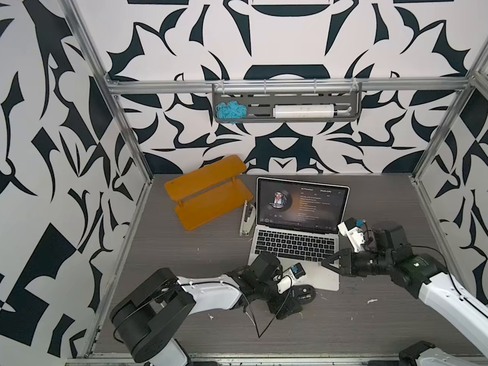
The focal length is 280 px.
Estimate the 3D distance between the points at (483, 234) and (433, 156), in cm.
38.8
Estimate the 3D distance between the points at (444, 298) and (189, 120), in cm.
95.3
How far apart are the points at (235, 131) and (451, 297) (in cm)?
87.3
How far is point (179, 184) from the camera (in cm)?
101.3
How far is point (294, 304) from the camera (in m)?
0.764
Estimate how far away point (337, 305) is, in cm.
87.5
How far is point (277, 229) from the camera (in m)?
1.032
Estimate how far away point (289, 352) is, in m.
0.791
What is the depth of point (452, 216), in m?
1.031
